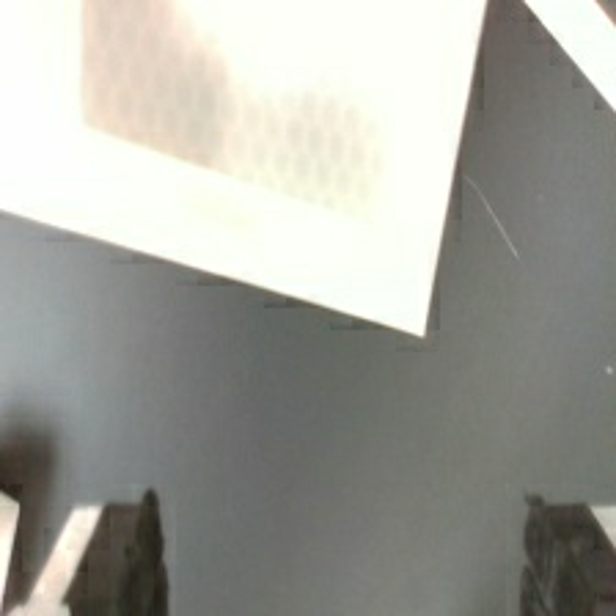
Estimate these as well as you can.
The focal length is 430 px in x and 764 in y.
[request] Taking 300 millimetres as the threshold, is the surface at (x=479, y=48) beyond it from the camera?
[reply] no
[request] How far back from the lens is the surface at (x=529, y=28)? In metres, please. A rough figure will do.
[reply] Roughly 0.14 metres from the viewpoint.
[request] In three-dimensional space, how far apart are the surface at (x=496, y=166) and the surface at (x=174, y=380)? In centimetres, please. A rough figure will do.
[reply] They're about 12 centimetres apart.
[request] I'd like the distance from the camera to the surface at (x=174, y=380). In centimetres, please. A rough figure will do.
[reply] Roughly 15 centimetres from the viewpoint.
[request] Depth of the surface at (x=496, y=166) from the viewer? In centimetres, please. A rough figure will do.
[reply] The depth is 14 centimetres.
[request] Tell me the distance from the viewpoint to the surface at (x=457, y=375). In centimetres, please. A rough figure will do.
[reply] Around 16 centimetres.
